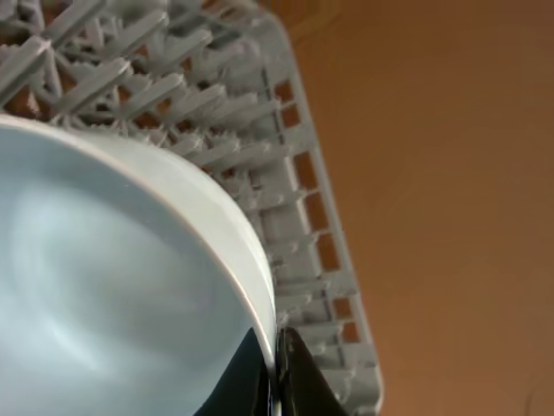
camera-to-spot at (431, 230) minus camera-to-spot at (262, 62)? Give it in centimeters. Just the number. 9
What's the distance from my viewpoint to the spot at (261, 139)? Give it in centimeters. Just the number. 50
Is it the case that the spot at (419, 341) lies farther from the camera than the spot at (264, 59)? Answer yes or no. Yes
